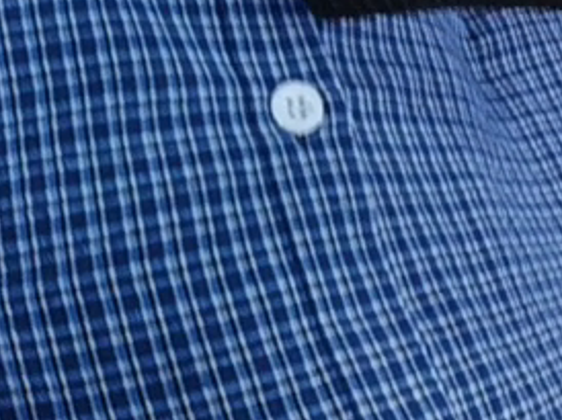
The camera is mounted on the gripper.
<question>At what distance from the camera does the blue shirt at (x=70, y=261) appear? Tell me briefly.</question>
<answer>Approximately 13.9 centimetres.</answer>
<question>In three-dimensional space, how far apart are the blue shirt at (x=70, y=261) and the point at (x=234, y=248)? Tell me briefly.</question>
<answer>Just about 3.4 centimetres.</answer>
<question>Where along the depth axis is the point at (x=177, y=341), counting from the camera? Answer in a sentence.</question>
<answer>That's 14.1 centimetres.</answer>
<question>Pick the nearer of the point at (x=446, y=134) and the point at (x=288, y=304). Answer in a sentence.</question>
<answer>The point at (x=288, y=304) is closer to the camera.</answer>
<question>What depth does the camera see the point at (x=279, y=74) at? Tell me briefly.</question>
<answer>17.2 centimetres.</answer>
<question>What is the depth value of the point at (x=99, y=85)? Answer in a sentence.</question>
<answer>It's 14.7 centimetres away.</answer>
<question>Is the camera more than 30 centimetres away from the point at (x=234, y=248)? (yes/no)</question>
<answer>no</answer>
